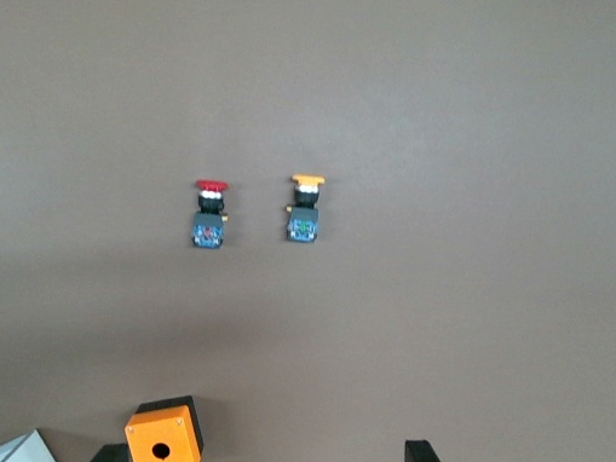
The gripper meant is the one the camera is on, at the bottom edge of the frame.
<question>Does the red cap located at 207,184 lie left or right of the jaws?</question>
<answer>Left.</answer>
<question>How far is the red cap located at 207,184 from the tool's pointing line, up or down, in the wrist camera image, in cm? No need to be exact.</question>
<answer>Looks like 13 cm up.</answer>
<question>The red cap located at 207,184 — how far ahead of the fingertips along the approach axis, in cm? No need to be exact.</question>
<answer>40 cm.</answer>
